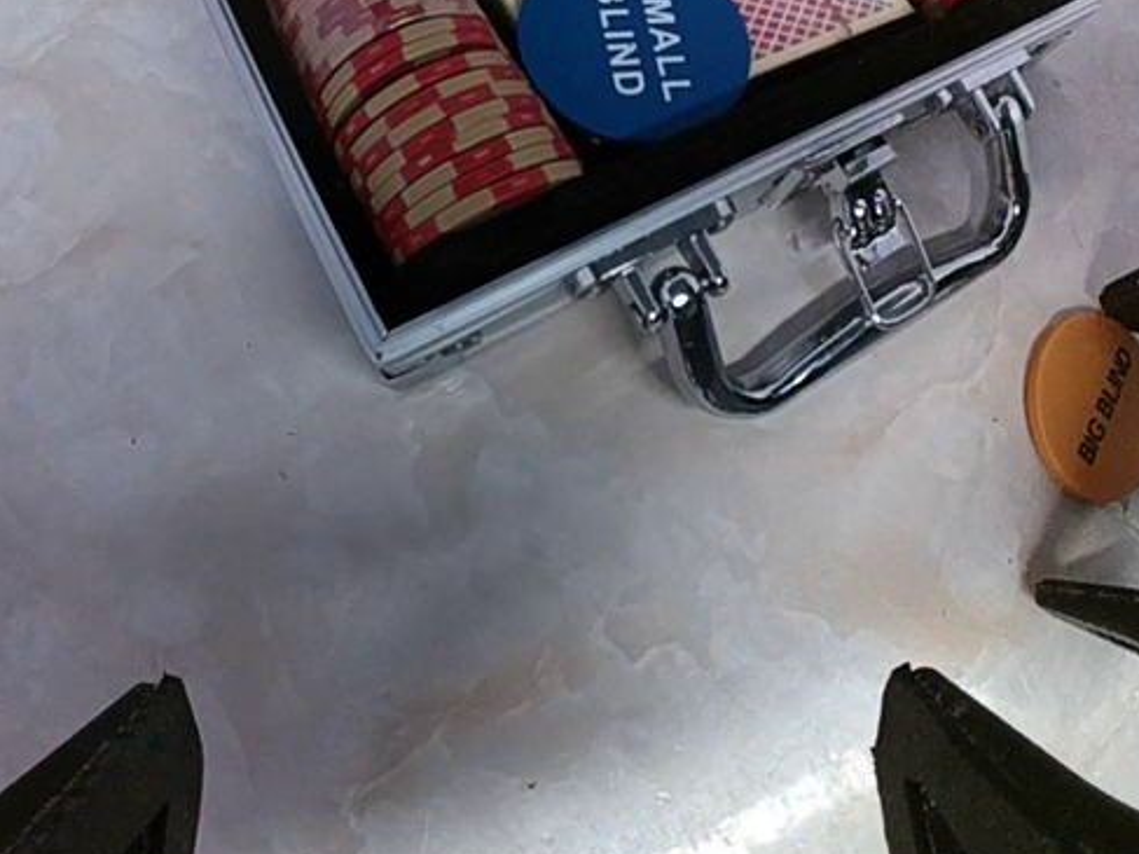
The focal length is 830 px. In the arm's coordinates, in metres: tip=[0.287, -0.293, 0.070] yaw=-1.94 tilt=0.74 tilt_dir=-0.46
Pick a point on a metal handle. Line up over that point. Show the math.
Metal handle: at (840, 324)
Going straight down, the gripper lands at: (508, 667)
Gap right in the picture ≈ 0.072 m
Gap up in the picture ≈ 0.067 m
Picture right, in the arm's axes = (cos(yaw), sin(yaw)) = (cos(-1.94), sin(-1.94)) = (-0.361, -0.933)
Picture up, in the arm's axes = (-sin(yaw), cos(yaw)) = (0.933, -0.361)
Move = gap right * picture right + gap up * picture up = 0.072 * (-0.361, -0.933) + 0.067 * (0.933, -0.361) = (0.037, -0.091) m
Target = tip + move = (0.287, -0.293) + (0.037, -0.091) = (0.324, -0.384) m
Length of the move = sqrt(0.037^2 + (-0.091)^2) = 0.098 m
Lined up to begin with (within 0.02 m)? 0.098 >= 0.02, so no
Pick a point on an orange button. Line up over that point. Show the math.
Orange button: at (1095, 415)
Going straight down, the gripper lands at: (508, 667)
Gap right in the picture ≈ 0.148 m
Gap up in the picture ≈ 0.045 m
Picture right, in the arm's axes = (cos(yaw), sin(yaw)) = (cos(-1.94), sin(-1.94)) = (-0.361, -0.933)
Picture up, in the arm's axes = (-sin(yaw), cos(yaw)) = (0.933, -0.361)
Move = gap right * picture right + gap up * picture up = 0.148 * (-0.361, -0.933) + 0.045 * (0.933, -0.361) = (-0.011, -0.154) m
Target = tip + move = (0.287, -0.293) + (-0.011, -0.154) = (0.276, -0.447) m
Length of the move = sqrt((-0.011)^2 + (-0.154)^2) = 0.154 m
Lined up to begin with (within 0.02 m)? 0.154 >= 0.02, so no
